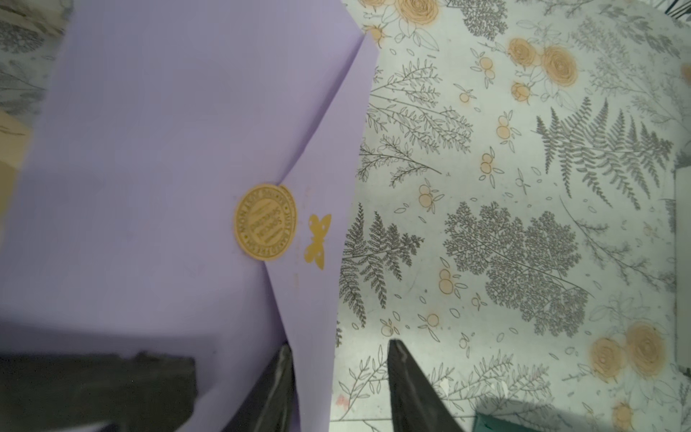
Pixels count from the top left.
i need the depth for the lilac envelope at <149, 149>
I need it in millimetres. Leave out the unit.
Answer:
67
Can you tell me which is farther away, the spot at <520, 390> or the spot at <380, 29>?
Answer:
spot at <380, 29>
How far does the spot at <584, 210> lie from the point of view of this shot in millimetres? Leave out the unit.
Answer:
206
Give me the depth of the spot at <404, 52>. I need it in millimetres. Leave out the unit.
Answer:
200
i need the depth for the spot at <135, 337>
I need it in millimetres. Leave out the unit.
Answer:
64
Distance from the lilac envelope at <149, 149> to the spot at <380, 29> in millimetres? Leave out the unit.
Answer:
202
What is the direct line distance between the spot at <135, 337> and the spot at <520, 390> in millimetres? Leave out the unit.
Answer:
226
